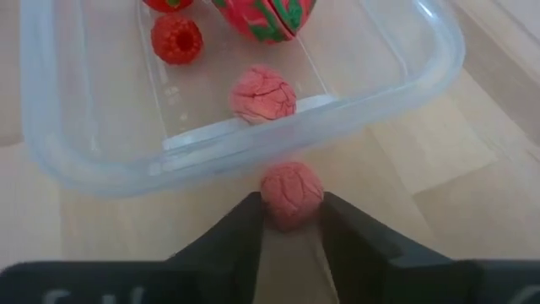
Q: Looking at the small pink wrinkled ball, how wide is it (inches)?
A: 0.8
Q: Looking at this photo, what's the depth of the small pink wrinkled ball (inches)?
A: 3.8
